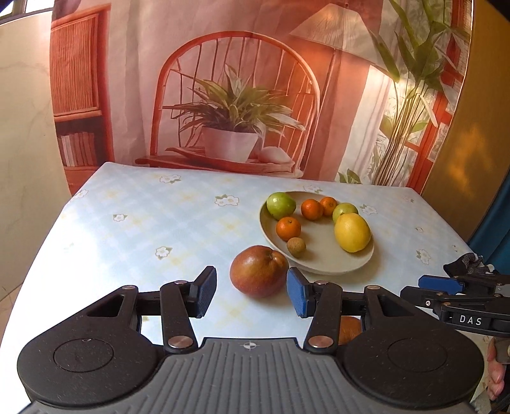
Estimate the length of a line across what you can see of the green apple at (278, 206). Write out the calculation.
Actual size ≈ 4.2 cm
Endpoints: (271, 214), (289, 196)
Apparent size = √((289 - 271)² + (214 - 196)²) = 25 px
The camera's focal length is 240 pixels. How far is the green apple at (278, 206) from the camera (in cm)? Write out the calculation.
Distance = focal length × actual size / apparent size = 240 × 4.2 / 25 = 40.3 cm
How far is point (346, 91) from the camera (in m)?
0.513
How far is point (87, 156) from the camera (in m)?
0.550
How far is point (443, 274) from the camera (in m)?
0.338
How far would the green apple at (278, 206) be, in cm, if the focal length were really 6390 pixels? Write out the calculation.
Distance = focal length × actual size / apparent size = 6390 × 4.2 / 25 = 1073.5 cm
